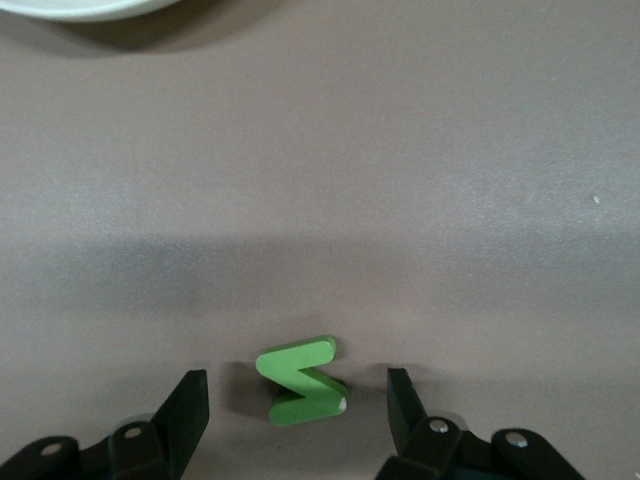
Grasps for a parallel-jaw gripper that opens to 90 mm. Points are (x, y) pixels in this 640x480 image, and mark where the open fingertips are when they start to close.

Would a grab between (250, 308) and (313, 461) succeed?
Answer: Yes

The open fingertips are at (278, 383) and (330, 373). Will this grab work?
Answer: No

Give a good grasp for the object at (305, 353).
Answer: [[240, 391], [369, 364]]

